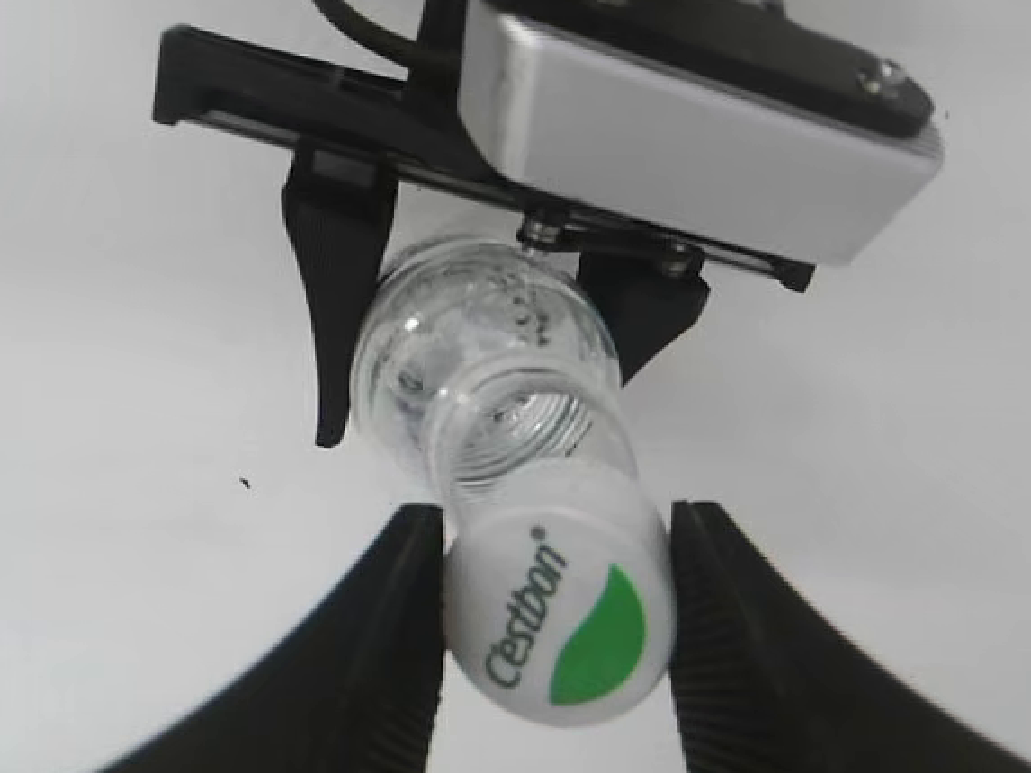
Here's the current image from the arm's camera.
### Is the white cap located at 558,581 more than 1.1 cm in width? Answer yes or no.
Yes.

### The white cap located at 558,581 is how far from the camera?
That's 10.7 cm.

